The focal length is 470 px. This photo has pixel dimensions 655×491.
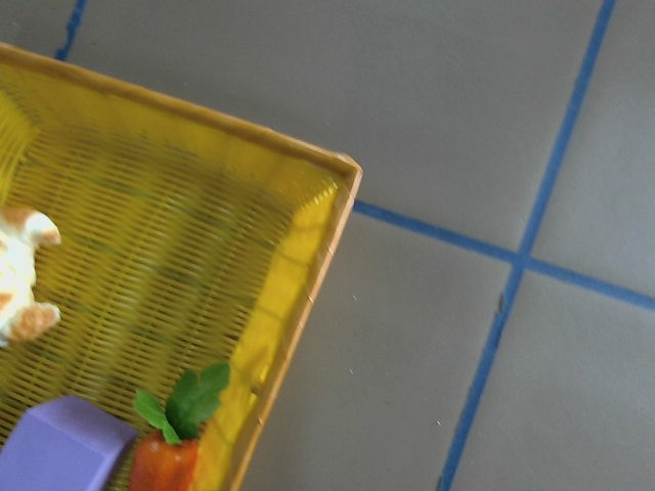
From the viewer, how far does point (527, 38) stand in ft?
1.246

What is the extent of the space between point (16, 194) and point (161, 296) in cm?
13.8

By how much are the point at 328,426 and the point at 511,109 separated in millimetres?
287

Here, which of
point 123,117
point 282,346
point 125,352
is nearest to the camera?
point 282,346

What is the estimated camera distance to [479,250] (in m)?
0.371

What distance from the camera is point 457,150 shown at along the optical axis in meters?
0.376

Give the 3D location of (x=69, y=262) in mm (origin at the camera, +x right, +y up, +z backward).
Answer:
(-198, -14, -361)

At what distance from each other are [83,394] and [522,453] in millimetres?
337

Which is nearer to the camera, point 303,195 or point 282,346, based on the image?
point 282,346

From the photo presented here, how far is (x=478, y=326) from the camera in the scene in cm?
36.8

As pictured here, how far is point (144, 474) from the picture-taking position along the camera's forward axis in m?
0.319

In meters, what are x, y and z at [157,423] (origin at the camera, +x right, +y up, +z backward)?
(-0.114, -0.120, -0.314)

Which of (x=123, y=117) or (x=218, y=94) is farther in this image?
(x=218, y=94)

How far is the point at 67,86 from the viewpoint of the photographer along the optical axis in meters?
0.318

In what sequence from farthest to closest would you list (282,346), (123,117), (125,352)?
1. (125,352)
2. (123,117)
3. (282,346)

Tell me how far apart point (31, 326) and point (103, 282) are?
5.5 cm

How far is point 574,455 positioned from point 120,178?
0.410m

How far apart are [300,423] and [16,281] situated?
0.230 meters

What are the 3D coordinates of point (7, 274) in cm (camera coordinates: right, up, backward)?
(-22.4, -2.1, -32.9)

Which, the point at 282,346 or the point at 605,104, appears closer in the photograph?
the point at 282,346

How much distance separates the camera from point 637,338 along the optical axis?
0.367 metres

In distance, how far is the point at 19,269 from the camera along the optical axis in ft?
1.099

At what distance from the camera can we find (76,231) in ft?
1.190
